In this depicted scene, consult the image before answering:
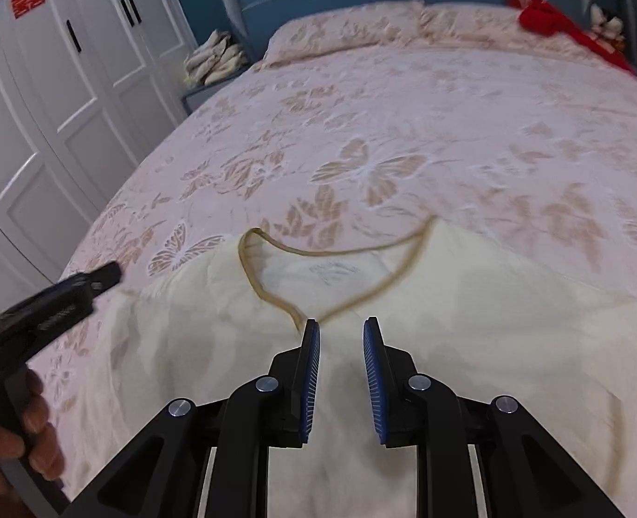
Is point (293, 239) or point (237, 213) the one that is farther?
point (237, 213)

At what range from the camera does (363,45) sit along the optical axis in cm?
86.7

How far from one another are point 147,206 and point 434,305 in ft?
1.777

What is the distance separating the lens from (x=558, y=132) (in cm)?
30.9

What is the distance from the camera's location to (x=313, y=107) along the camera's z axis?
0.556 metres

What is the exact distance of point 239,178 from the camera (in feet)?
1.455

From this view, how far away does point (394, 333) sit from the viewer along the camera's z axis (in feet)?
0.648

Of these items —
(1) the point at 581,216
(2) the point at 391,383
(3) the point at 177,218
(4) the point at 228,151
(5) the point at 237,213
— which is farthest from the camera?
(4) the point at 228,151

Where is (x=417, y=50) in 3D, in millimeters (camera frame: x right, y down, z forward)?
(305, -674, 711)

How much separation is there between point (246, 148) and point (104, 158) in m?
1.086

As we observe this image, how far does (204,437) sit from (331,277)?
21.0 centimetres

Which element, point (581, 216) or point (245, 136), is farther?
point (245, 136)

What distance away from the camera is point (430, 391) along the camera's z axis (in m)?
0.069

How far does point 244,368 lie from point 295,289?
0.089m

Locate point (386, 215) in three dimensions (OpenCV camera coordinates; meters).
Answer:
(0.072, -0.046, 0.299)

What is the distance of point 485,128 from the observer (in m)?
0.355

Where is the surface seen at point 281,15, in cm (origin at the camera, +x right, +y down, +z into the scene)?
(-21.5, -120.3, 104.2)

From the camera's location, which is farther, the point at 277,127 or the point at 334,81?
the point at 334,81

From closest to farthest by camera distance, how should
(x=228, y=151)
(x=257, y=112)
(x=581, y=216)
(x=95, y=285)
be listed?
(x=95, y=285)
(x=581, y=216)
(x=228, y=151)
(x=257, y=112)

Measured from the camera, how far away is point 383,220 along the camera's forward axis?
0.970 feet

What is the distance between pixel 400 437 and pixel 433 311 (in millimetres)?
149

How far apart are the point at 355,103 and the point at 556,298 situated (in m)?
0.497

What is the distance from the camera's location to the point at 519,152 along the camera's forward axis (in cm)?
30.2
